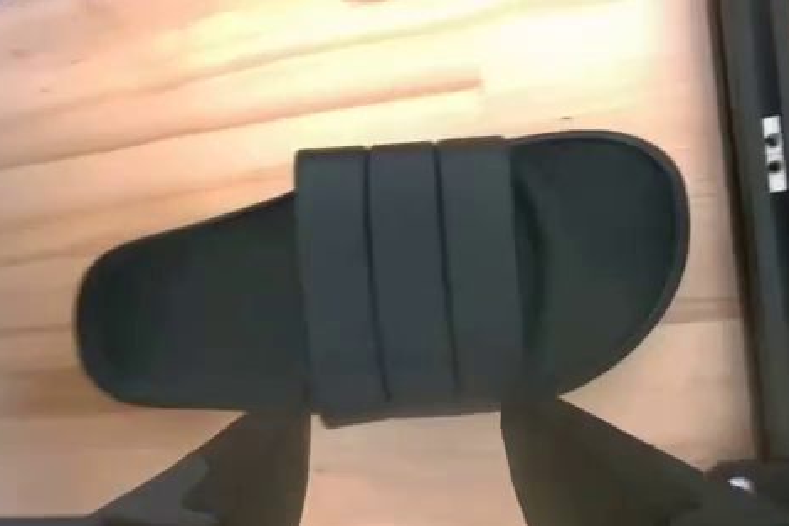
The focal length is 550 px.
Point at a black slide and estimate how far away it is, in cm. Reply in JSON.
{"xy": [458, 269], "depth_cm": 19.6}
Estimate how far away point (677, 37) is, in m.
0.223
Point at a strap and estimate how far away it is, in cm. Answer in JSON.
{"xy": [330, 168], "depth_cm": 20.0}
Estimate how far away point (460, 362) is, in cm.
19.9
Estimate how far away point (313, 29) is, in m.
0.269
